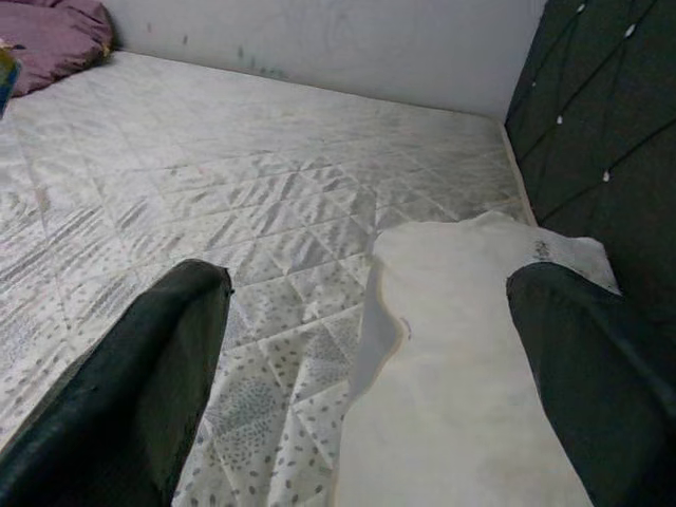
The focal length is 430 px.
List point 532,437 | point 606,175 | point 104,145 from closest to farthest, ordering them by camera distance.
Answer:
point 532,437 → point 606,175 → point 104,145

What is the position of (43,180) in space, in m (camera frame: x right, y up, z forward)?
(-0.544, 0.129, 0.793)

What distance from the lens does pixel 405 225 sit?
630mm

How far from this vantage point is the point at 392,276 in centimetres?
51.7

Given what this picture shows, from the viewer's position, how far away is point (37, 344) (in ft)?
1.704

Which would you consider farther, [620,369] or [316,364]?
[316,364]

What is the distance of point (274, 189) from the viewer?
0.849m

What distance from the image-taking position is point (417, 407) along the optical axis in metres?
0.353

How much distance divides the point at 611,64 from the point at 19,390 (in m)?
0.920

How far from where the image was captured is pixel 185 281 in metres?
0.083

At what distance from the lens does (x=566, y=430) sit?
0.268 ft

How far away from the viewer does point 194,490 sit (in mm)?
417

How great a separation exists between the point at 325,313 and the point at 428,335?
231 mm

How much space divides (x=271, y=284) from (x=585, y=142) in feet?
1.841

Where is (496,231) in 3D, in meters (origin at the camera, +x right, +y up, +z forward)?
(0.196, 0.023, 0.536)

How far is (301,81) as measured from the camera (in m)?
1.357

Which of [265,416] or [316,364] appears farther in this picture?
[316,364]

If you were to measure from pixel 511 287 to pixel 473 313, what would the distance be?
322mm

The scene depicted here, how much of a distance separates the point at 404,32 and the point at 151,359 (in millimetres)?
1327

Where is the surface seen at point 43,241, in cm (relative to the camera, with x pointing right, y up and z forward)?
(-45.5, 1.4, 66.4)

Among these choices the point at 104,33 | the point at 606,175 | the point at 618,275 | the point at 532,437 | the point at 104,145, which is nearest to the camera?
the point at 532,437

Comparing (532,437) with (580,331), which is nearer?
(580,331)
